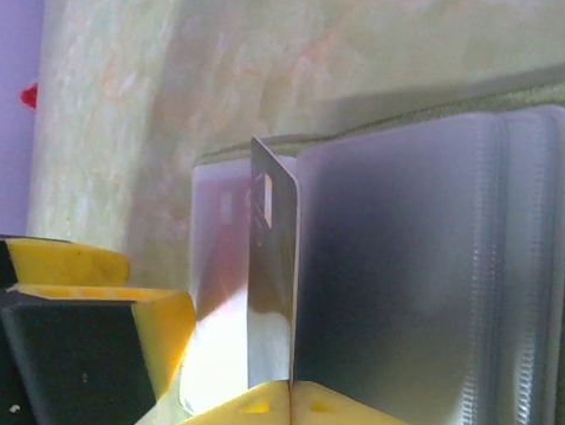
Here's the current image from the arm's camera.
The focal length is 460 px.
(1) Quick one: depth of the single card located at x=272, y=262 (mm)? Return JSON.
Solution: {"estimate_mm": 129}
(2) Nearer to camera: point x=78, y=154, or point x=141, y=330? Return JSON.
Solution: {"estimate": "point x=141, y=330"}
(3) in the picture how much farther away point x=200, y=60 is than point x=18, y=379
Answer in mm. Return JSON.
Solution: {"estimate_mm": 77}
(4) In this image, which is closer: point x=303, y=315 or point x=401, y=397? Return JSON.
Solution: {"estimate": "point x=401, y=397"}
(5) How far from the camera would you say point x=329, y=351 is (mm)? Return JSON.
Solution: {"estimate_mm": 117}
